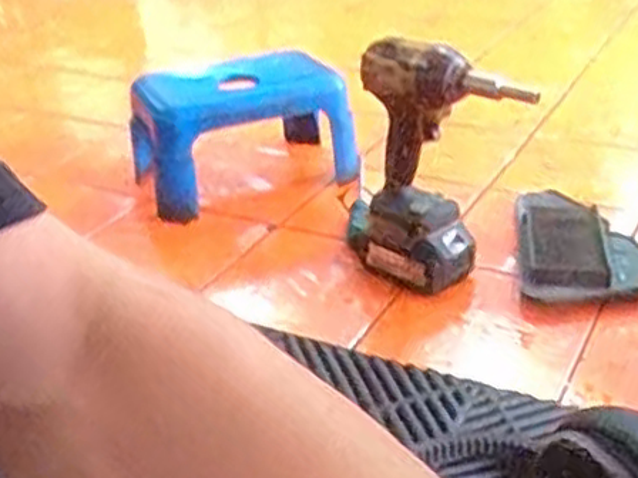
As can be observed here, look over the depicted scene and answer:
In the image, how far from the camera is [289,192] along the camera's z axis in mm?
1160

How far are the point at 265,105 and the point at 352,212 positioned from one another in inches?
7.28

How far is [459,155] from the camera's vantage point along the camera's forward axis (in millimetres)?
1422

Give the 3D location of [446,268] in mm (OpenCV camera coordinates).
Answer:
(131, 30, 895)

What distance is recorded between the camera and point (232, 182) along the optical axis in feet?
3.89

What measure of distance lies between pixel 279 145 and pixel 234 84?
6.52 inches

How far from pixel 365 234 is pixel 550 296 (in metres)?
0.21

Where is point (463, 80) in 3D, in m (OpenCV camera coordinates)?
(0.135, -0.148, 0.808)

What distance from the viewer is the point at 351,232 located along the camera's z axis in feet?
3.32

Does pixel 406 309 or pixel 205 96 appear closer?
pixel 406 309

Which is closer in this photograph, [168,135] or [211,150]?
[168,135]

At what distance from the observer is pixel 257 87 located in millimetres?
1146

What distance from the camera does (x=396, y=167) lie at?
88.7cm

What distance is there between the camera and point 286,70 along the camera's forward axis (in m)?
1.15

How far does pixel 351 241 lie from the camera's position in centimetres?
100.6

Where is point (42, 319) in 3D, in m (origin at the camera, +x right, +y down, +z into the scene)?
(-0.077, 0.022, 0.243)

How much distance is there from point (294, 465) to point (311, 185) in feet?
3.11

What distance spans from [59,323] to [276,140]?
3.457 feet

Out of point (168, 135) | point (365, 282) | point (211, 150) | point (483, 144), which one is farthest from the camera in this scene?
point (483, 144)

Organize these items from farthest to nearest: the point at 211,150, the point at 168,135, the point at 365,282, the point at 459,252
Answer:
the point at 211,150, the point at 168,135, the point at 365,282, the point at 459,252

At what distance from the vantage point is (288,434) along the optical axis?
23.1 centimetres

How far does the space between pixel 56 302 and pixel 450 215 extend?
0.67 metres

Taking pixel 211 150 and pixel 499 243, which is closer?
pixel 499 243
